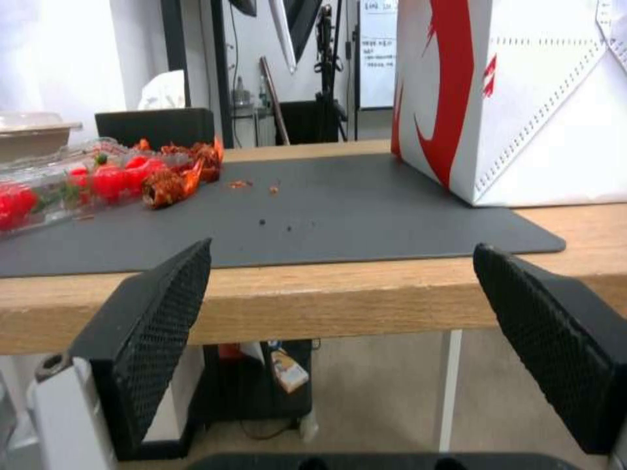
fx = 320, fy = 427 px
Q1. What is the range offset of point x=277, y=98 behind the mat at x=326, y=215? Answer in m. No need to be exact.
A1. 2.3 metres

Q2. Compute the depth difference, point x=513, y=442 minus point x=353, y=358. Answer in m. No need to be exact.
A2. -0.4 metres

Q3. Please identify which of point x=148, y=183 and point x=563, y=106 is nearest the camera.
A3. Point x=563, y=106

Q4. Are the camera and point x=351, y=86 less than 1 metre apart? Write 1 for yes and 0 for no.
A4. 0

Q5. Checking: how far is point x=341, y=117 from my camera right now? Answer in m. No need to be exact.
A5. 2.0 metres

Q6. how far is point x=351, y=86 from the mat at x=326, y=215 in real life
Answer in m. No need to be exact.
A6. 2.4 metres

